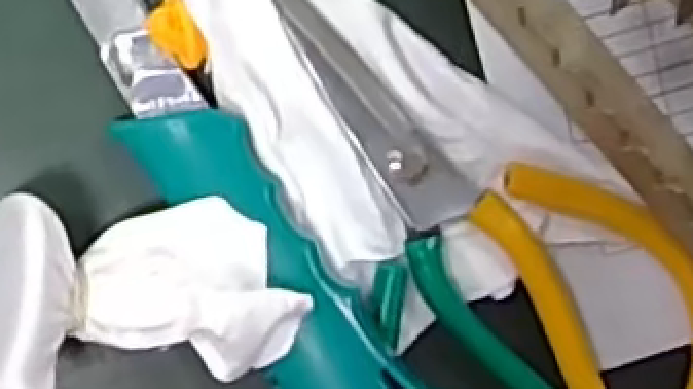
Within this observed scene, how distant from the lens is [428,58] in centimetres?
33.4

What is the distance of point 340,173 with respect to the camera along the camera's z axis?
1.085 feet

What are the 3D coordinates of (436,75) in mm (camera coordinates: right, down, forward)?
(26, -34, 335)

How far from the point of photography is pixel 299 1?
0.325m

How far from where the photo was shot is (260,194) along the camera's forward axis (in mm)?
318

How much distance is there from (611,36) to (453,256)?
81 mm

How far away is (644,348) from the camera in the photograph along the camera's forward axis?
1.162 ft

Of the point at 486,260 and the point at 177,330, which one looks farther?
the point at 486,260

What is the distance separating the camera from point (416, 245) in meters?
0.336

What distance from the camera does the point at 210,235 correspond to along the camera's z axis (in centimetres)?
31.1

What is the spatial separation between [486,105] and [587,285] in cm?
6.3

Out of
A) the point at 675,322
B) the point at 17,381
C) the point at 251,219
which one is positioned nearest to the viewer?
the point at 17,381

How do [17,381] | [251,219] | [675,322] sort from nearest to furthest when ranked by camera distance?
[17,381], [251,219], [675,322]

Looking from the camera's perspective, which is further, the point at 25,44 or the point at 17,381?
the point at 25,44

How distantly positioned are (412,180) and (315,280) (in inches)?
1.64

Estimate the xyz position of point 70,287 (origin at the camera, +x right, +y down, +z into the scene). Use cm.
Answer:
(-7.4, 2.5, 30.1)

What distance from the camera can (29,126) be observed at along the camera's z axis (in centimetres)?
32.8

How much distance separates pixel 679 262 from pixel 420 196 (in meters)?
0.080

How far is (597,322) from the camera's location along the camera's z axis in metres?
0.353

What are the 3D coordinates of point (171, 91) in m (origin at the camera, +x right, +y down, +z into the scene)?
(-0.050, -0.029, 0.325)

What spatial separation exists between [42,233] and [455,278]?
124 millimetres

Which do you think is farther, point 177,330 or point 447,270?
point 447,270

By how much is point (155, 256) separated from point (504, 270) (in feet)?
0.338
